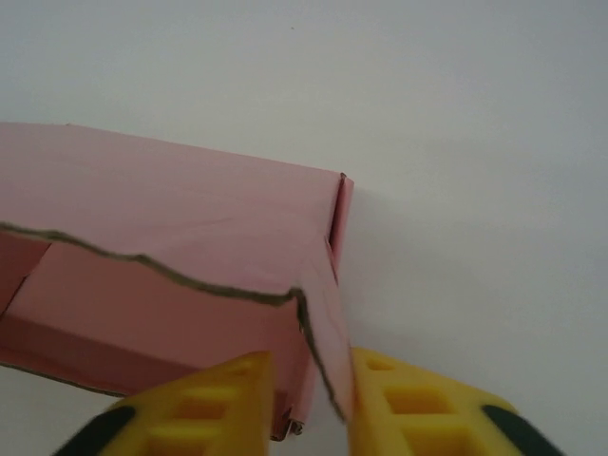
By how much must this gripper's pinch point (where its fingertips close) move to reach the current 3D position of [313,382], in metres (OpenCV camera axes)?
(0.002, 0.029, 0.061)

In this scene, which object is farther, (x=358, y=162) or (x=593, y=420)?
(x=358, y=162)

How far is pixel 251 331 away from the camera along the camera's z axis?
16.6 cm

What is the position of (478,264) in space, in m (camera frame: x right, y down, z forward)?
(0.089, 0.019, 0.191)

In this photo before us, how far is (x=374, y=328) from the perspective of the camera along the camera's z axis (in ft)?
0.560

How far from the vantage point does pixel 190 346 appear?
16.2 centimetres

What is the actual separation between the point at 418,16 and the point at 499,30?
0.239 ft

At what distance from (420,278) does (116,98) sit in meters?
0.242

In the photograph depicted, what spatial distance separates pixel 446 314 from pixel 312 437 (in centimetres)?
8.2

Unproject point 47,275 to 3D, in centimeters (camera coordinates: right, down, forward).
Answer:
(-12.6, 2.4, 17.9)

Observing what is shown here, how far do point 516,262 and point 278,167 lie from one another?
14.2 centimetres

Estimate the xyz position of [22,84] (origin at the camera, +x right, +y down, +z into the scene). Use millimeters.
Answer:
(-212, -107, 274)

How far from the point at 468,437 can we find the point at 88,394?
15.3cm

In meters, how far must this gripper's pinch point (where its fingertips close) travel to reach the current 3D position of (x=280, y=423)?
0.066

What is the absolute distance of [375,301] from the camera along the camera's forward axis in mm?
178

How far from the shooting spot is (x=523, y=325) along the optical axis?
17.2 cm

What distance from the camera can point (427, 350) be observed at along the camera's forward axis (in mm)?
165

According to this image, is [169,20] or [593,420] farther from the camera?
[169,20]

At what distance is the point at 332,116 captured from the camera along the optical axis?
257 mm

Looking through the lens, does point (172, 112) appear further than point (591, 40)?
No

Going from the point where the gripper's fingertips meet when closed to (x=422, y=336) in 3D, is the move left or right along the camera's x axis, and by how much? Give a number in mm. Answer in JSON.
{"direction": "right", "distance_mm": 52}

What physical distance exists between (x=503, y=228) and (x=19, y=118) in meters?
0.319

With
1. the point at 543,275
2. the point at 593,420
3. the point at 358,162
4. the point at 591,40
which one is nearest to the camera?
the point at 593,420

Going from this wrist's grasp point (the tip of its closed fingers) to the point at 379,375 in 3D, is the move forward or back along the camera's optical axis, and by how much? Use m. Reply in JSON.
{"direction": "back", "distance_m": 0.018}

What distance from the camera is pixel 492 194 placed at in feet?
0.716

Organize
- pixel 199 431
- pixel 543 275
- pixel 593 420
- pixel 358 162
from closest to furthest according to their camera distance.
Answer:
pixel 199 431 → pixel 593 420 → pixel 543 275 → pixel 358 162

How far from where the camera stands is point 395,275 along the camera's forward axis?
0.187 metres
